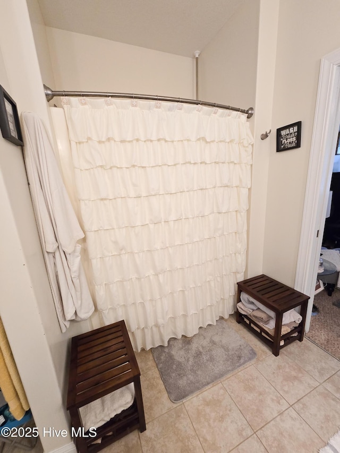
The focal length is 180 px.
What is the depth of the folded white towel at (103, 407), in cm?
102.6
